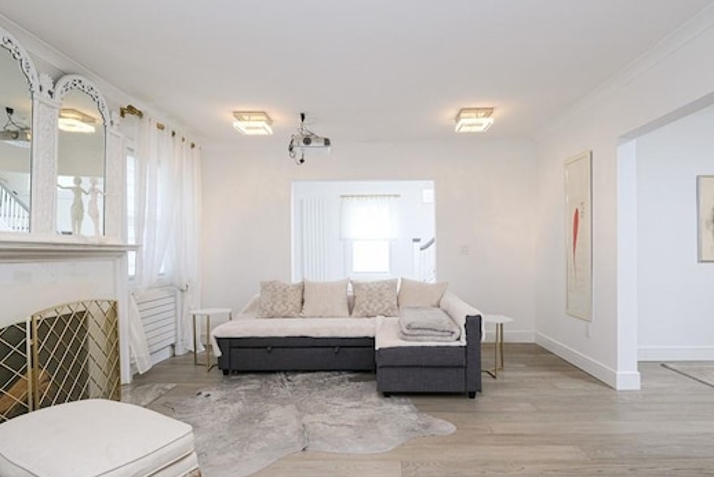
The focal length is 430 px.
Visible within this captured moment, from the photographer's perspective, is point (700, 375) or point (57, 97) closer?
point (57, 97)

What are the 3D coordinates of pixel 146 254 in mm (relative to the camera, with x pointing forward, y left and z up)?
(4276, 2095, -162)

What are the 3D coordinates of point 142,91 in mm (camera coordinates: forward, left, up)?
(3903, 1921, 1310)

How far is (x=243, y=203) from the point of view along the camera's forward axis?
5.73 meters

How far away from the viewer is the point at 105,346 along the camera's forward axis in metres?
3.42

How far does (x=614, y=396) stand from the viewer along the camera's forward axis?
11.6 feet

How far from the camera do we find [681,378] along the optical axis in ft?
13.2

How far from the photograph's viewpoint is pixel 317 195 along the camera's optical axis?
25.5ft

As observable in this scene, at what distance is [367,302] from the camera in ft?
15.9

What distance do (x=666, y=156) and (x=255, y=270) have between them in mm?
4948

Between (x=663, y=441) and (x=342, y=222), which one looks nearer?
(x=663, y=441)

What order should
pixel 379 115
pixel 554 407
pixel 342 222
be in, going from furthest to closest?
pixel 342 222 > pixel 379 115 > pixel 554 407

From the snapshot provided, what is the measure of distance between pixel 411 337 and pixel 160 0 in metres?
2.91

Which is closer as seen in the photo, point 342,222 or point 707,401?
point 707,401

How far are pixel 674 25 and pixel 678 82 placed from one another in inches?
15.1

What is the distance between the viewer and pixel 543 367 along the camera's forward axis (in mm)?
4403

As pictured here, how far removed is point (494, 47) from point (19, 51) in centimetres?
314

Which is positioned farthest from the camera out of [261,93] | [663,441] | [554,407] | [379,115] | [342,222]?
[342,222]

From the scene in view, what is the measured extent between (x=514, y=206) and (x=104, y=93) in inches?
185

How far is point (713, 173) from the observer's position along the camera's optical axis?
472 cm

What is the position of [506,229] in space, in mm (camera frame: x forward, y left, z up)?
(5635, -1932, 109)

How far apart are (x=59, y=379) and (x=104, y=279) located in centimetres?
88

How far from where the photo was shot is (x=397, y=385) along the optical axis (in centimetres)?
350
